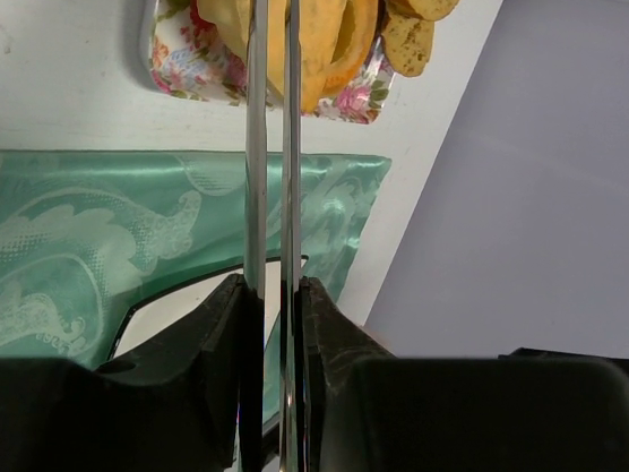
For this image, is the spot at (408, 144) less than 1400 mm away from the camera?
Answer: Yes.
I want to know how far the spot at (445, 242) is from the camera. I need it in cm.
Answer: 85.8 cm.
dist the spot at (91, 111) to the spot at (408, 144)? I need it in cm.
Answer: 48.7 cm.
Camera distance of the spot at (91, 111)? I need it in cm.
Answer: 20.9 cm.
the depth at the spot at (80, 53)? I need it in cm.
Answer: 19.2 cm.
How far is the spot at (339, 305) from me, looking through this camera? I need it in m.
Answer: 0.699 m.
